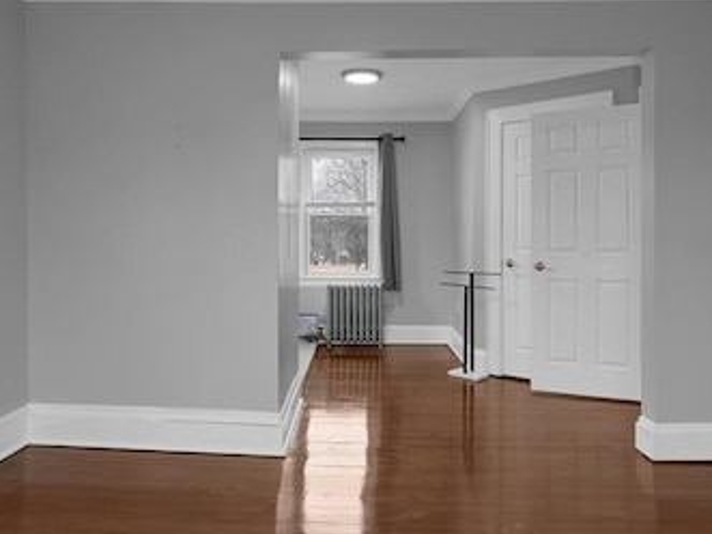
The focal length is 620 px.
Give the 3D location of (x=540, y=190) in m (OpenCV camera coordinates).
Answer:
(1.39, -0.58, 4.67)

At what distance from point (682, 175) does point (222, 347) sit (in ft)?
8.46

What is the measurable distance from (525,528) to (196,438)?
68.8 inches

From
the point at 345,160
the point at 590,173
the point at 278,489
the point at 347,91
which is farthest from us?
the point at 345,160

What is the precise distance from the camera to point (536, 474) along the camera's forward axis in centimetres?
310

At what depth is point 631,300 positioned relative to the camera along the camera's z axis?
4377 mm

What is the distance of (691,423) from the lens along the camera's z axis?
3288 millimetres

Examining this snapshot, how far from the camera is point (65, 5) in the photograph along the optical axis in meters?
3.24

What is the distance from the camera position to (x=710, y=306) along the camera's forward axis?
3.26m

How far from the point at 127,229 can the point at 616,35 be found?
2.77m

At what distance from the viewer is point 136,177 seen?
3.29m

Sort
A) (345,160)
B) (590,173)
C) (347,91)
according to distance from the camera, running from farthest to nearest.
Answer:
(345,160)
(347,91)
(590,173)

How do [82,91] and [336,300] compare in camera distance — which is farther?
[336,300]

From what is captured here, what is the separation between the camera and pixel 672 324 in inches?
129

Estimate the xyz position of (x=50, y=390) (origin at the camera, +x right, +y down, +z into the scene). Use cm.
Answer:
(-166, 66, 338)

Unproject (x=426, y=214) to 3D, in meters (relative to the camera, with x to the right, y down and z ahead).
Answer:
(0.77, -0.59, 6.77)

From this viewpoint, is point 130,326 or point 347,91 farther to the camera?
point 347,91

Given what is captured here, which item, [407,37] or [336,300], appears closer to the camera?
[407,37]

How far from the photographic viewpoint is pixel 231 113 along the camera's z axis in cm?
327

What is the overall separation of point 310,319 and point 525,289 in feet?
8.35

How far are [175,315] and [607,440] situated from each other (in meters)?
2.53

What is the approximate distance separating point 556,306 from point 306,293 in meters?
3.08

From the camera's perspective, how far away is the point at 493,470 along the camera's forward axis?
314 centimetres
